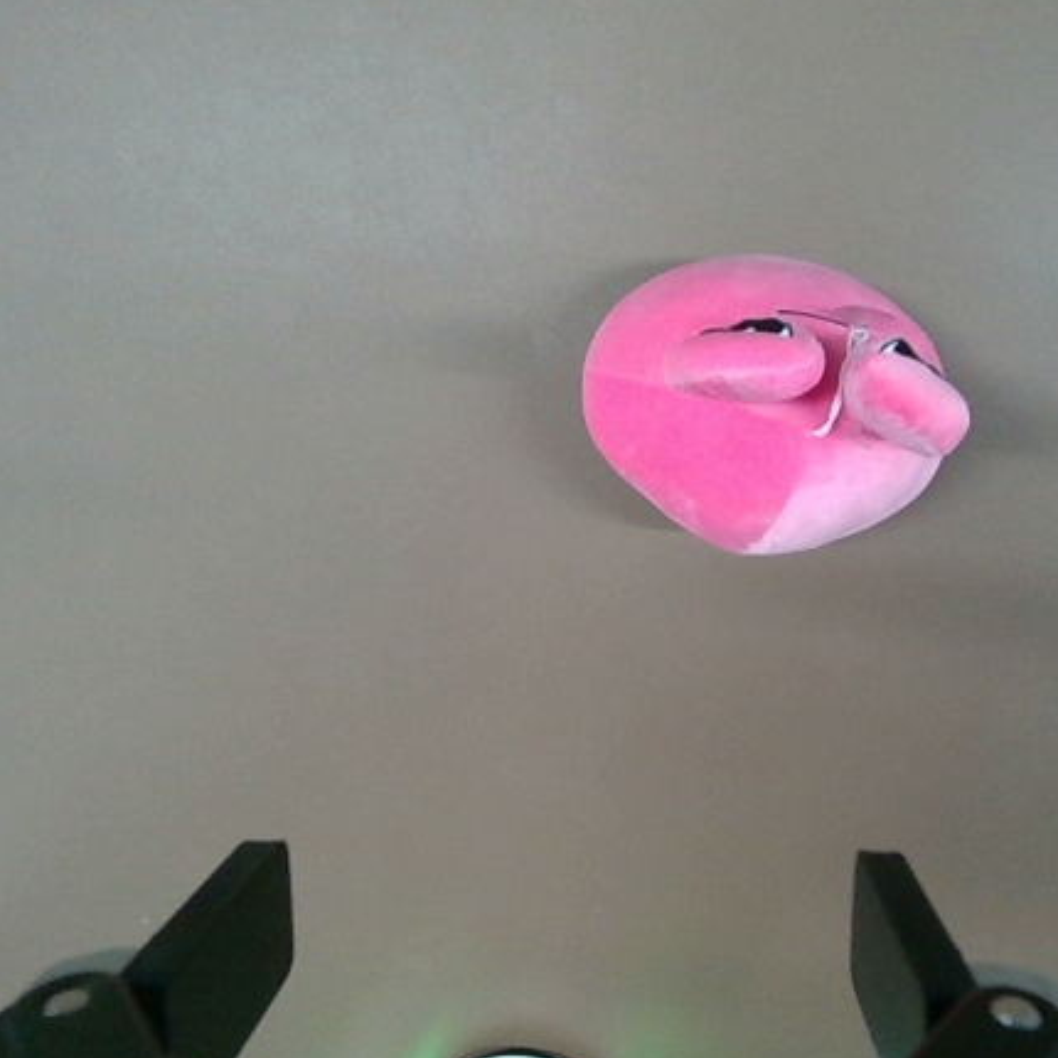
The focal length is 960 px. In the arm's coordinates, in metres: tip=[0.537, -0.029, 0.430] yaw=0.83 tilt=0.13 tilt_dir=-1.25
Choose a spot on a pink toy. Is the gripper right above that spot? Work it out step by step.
Pink toy: at (776, 404)
Where the gripper would land: (660, 512)
Gap right in the picture ≈ 0.053 m
Gap up in the picture ≈ 0.072 m
Picture right, in the arm's axes = (cos(yaw), sin(yaw)) = (cos(0.83), sin(0.83)) = (0.675, 0.738)
Picture up, in the arm's axes = (-sin(yaw), cos(yaw)) = (-0.738, 0.675)
Move = gap right × picture right + gap up × picture up = 0.053 × (0.675, 0.738) + 0.072 × (-0.738, 0.675) = (-0.017, 0.088) m
Target = tip + move = (0.537, -0.029) + (-0.017, 0.088) = (0.520, 0.059) m
Distance to move = √((-0.017)² + 0.088²) = 0.090 m
Lined up (within 0.02 m)? 0.090 ≥ 0.02, so no
